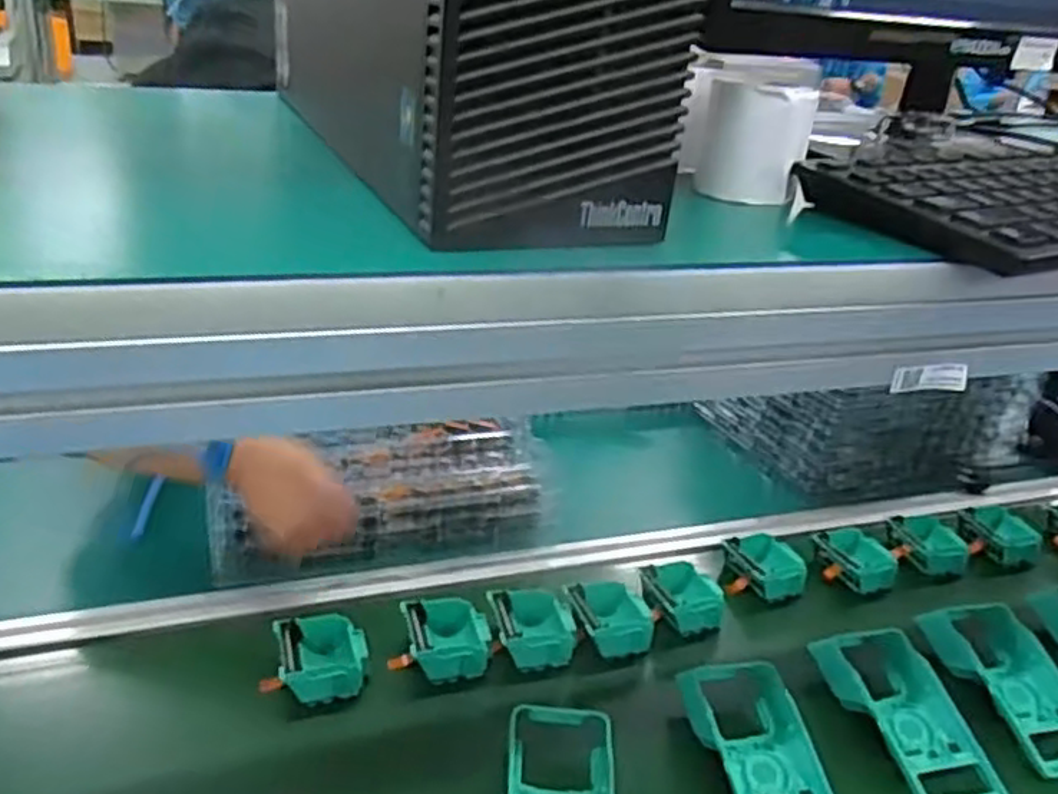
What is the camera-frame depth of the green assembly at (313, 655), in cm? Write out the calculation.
Edges: (259, 682), (365, 682)
Physical span parallel to the image plane ≈ 9.6 cm
Apparent span = 365 − 259 = 106 px
Focal length ≈ 860 px
Distance from the camera = focal length × physical span / apparent span = 860 × 9.6 / 106 = 77.9 cm
